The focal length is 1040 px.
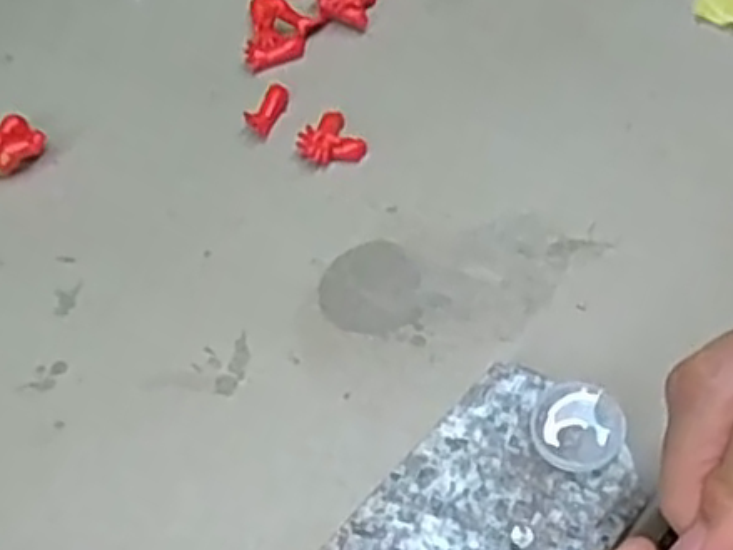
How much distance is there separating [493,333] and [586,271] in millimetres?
40

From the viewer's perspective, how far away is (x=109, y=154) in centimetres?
36.9

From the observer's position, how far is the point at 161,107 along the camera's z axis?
14.95 inches

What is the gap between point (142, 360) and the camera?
12.97 inches

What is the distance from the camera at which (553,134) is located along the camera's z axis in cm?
37.0

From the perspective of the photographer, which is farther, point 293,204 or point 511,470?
point 293,204

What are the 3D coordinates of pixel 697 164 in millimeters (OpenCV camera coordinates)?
(116, -39, 358)

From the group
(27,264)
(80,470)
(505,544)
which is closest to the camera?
(505,544)

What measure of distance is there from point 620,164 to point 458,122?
0.195 ft

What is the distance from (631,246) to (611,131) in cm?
4.8

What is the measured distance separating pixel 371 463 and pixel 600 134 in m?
0.15

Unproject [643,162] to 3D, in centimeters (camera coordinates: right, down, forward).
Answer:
(9.8, -3.9, 36.0)

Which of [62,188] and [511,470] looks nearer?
[511,470]

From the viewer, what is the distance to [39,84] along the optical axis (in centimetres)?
38.3

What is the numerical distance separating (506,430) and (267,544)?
77 mm

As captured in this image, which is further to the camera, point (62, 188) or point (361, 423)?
point (62, 188)

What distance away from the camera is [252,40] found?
1.265ft

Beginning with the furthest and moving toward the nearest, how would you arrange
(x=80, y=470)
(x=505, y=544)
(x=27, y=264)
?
(x=27, y=264), (x=80, y=470), (x=505, y=544)

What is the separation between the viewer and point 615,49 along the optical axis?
1.276 ft

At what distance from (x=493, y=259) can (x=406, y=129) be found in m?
0.06

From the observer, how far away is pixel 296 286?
0.34 m

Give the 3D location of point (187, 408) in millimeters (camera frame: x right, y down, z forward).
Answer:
(-54, 41, 321)

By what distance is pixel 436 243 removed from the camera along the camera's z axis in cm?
34.9
